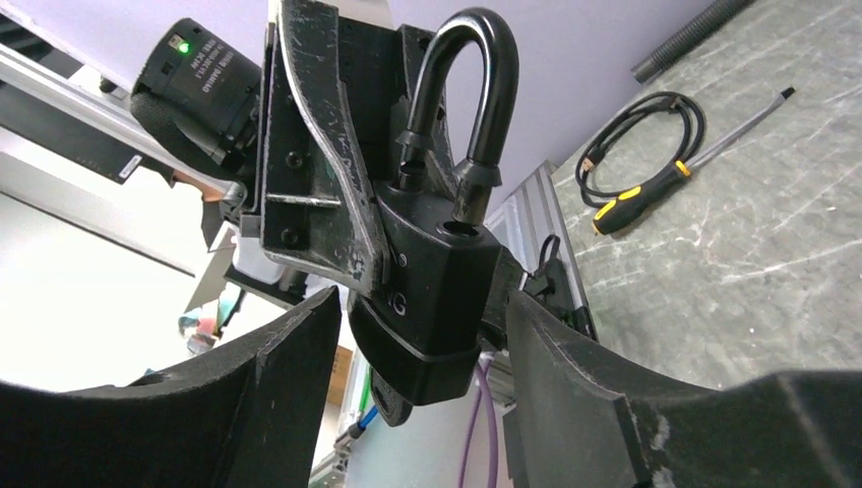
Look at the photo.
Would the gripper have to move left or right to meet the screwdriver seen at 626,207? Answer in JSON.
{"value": "right"}

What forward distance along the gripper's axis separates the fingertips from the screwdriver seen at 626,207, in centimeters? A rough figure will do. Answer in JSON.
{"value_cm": 23}

